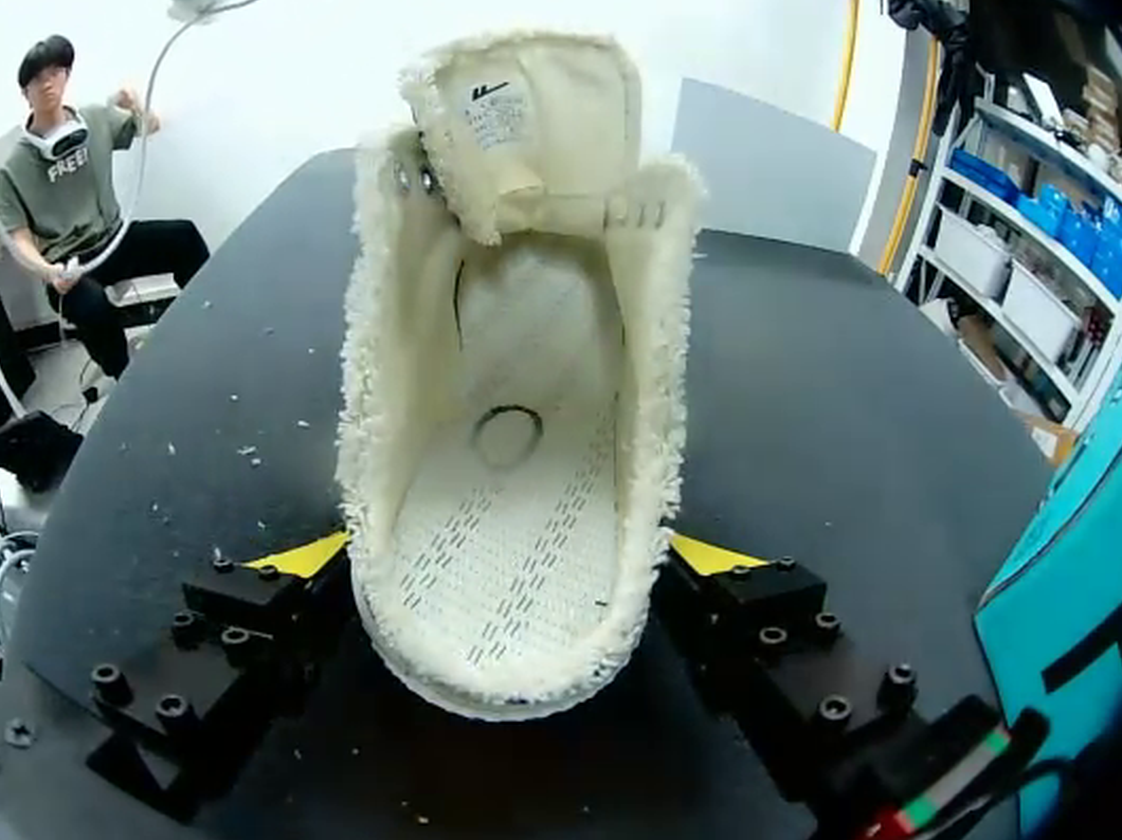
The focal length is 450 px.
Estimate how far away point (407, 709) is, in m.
0.088
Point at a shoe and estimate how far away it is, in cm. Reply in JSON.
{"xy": [515, 420], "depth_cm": 15.6}
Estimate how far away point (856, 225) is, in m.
0.397
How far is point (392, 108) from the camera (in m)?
1.214
